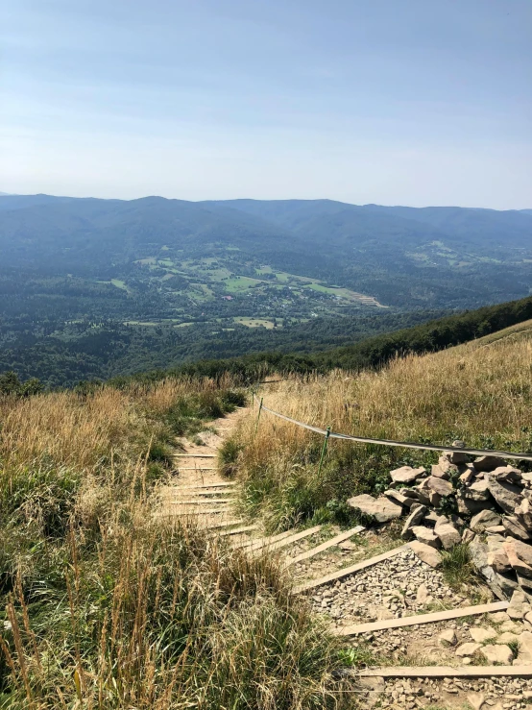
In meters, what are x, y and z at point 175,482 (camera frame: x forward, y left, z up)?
(5.61, 1.19, -1.67)

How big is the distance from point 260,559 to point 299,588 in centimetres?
51

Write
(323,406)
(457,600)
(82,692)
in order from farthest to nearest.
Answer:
(323,406) > (457,600) > (82,692)

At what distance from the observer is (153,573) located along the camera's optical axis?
8.65 feet

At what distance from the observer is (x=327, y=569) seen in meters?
3.50

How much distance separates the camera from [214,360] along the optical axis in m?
18.8

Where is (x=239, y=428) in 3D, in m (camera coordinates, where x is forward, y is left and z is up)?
(7.09, 0.44, -1.23)

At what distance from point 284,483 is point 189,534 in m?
1.83

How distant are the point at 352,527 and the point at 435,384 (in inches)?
144

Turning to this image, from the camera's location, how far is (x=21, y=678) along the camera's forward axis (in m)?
2.12

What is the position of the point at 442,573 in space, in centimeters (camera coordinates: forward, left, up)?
(338, -139, -172)

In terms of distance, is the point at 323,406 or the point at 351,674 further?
the point at 323,406

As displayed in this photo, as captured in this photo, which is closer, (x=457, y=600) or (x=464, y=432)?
(x=457, y=600)

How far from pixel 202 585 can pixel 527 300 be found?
34213mm

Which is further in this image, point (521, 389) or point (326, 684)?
point (521, 389)

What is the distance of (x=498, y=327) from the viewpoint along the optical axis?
94.7 feet

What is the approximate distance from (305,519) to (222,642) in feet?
7.19

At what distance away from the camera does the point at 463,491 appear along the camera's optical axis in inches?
158

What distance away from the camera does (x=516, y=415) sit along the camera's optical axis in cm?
542

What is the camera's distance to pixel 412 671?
2.46 m

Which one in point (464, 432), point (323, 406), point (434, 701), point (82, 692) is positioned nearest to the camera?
point (82, 692)

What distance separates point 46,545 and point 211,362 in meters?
14.7

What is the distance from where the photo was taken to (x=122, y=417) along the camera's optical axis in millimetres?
7355
